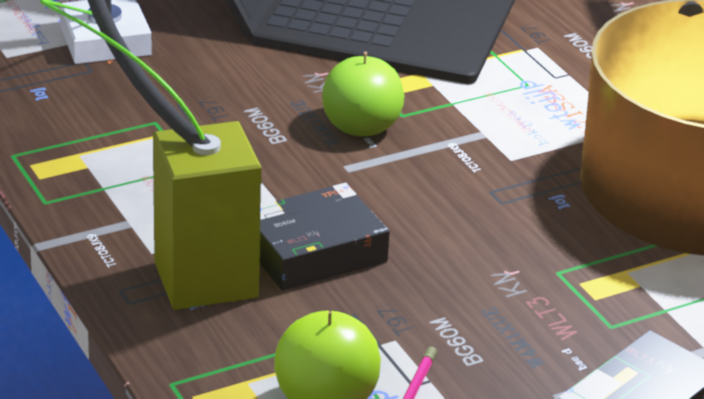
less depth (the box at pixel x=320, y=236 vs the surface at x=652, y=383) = The surface at x=652, y=383
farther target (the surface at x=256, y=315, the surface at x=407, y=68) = The surface at x=407, y=68
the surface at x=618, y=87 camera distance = 1.7 meters
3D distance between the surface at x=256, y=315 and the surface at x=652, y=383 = 0.3 meters
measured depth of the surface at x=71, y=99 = 1.8 meters
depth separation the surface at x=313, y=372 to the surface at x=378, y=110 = 0.3 meters
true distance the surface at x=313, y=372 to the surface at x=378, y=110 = 0.4 meters
